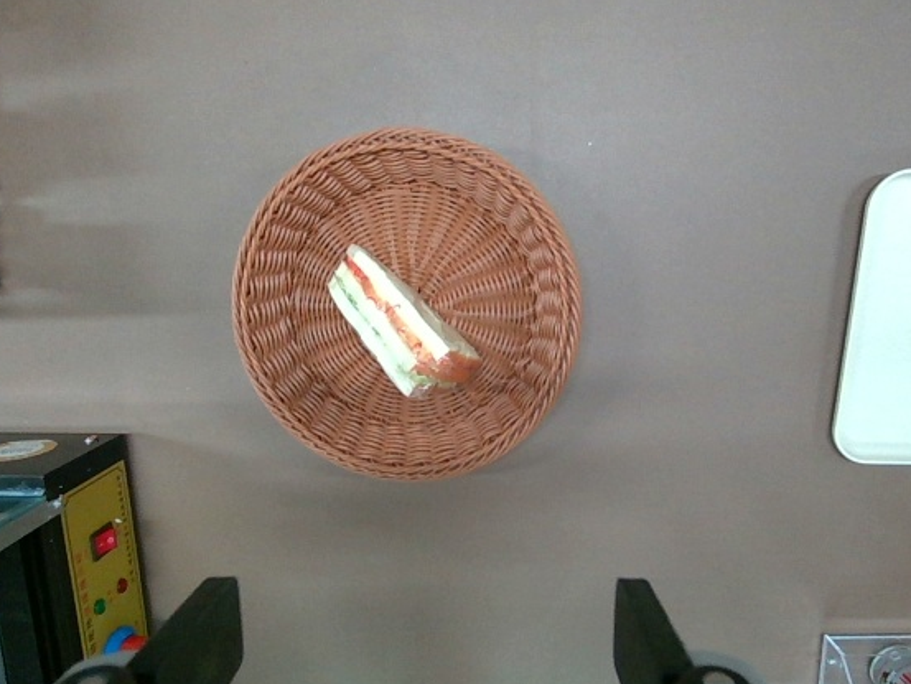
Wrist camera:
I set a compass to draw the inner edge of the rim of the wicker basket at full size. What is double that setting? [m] about 0.27 meters
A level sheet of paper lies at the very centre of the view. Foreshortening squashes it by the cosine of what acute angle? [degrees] about 10°
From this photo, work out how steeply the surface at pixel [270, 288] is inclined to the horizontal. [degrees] about 57°
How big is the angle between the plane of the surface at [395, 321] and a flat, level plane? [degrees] about 40°
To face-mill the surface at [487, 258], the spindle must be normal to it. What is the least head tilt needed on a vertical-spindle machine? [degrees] about 2°
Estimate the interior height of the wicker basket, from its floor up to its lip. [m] about 0.04 meters
